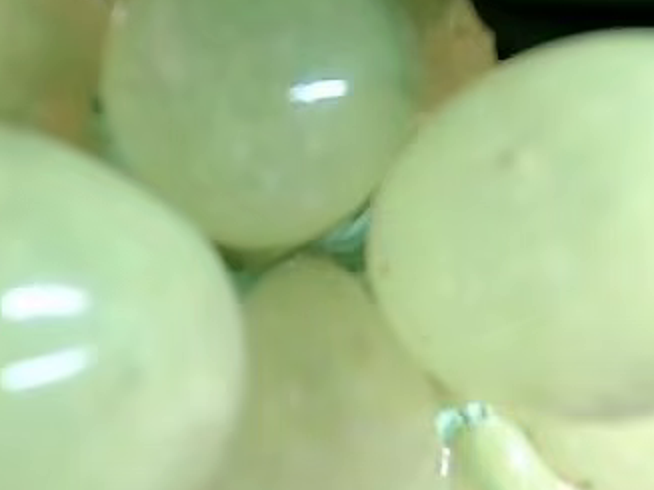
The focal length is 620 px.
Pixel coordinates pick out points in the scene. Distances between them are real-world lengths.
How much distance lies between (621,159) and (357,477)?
4.3 centimetres

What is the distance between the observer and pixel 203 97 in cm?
6.5

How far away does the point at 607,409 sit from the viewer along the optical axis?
0.192 ft

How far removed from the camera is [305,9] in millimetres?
63

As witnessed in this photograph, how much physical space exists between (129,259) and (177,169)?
1.3 centimetres

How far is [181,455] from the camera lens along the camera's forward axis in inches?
2.33

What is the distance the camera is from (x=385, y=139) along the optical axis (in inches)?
2.56

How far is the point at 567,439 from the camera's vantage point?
74mm

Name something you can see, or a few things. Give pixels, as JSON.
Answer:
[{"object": "green grapes", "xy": [253, 313]}]

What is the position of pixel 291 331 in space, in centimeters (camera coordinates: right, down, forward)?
(-0.4, 1.0, 7.0)

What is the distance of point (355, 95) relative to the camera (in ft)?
0.208

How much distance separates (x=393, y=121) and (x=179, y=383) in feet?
0.110

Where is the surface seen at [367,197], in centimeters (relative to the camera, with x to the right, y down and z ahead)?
(0.4, -0.5, 6.8)

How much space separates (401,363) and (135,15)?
0.151 ft

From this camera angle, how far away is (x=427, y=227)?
0.062 meters
